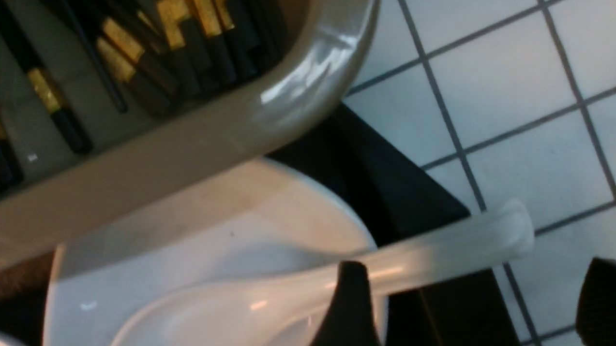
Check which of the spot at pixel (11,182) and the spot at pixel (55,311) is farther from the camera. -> the spot at pixel (11,182)
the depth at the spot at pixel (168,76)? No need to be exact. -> 18 cm
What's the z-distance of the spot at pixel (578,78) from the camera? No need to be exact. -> 17 cm
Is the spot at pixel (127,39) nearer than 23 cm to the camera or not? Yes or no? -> yes
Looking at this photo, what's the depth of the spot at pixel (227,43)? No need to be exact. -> 16 cm
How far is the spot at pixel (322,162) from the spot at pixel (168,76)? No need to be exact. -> 7 cm
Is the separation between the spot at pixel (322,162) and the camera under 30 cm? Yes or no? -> yes
